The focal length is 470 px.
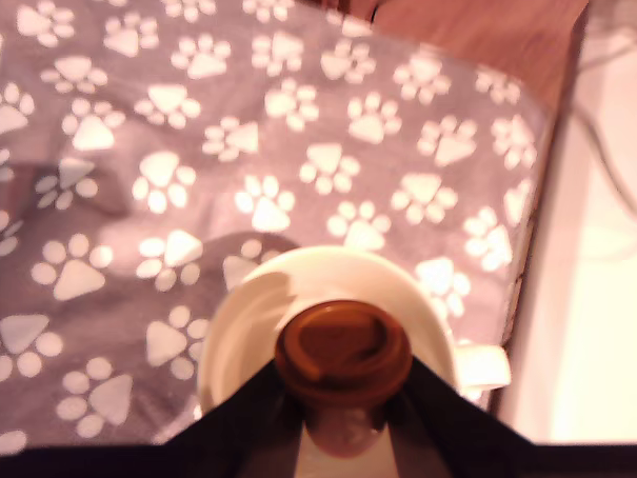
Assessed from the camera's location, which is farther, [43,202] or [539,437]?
[43,202]

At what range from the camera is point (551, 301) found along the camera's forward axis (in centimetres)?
23.6

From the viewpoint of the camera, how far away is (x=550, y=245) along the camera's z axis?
0.250 meters

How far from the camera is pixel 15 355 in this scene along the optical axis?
0.696 feet

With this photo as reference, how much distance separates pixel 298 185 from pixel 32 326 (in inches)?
5.62

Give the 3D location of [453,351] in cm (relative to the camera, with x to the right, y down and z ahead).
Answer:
(4.3, 3.6, 15.1)

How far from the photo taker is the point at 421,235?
25.2 cm

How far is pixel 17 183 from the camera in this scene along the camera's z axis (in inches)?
9.55

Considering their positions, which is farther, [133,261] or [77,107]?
[77,107]

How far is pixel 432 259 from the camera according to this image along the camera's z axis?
9.72 inches

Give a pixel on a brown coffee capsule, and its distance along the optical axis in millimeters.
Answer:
[343, 355], 101 millimeters

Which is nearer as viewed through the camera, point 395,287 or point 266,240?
point 395,287

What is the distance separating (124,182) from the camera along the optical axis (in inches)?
9.62

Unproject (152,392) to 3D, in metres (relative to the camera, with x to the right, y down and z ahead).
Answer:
(-0.074, 0.068, 0.211)

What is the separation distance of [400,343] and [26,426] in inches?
7.13

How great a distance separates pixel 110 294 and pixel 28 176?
78mm

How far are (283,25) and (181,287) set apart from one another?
0.176 meters

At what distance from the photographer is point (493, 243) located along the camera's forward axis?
0.256 metres
